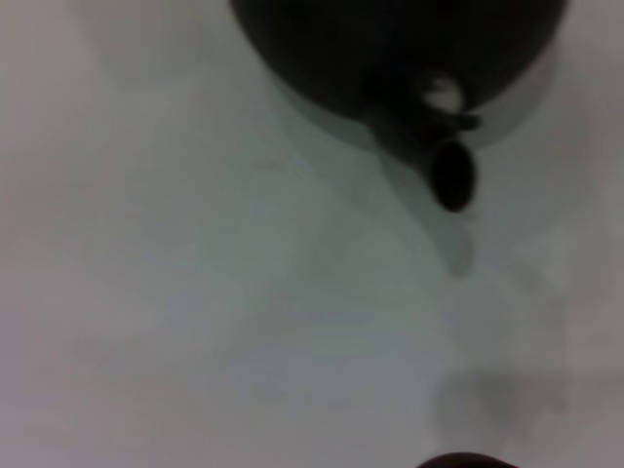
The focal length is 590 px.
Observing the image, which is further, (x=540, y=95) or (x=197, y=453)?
(x=540, y=95)

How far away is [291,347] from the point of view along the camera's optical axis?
0.754 feet

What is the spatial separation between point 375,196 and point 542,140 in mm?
82

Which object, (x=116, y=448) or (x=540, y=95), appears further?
(x=540, y=95)

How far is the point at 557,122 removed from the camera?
269 mm

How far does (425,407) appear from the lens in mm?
231

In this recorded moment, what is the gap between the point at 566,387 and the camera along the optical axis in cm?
24.1

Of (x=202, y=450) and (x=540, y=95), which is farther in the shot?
(x=540, y=95)

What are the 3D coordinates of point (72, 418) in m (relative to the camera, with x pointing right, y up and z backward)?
(-0.088, -0.066, -0.213)

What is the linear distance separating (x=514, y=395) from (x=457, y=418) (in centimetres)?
2.5

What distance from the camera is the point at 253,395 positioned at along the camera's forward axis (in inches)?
8.81

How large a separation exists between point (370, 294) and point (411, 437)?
5.6 centimetres

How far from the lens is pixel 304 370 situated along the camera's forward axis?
229 millimetres

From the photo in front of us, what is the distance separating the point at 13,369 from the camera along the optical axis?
8.46 inches

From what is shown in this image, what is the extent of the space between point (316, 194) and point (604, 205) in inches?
5.05

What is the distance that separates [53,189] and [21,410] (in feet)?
0.272

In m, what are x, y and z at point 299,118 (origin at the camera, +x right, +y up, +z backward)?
(-0.008, 0.050, -0.253)

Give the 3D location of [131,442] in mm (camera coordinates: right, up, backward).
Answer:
(-67, -74, -214)

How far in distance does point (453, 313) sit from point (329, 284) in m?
0.053

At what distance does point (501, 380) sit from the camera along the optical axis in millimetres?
238

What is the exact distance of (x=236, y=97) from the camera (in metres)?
0.252
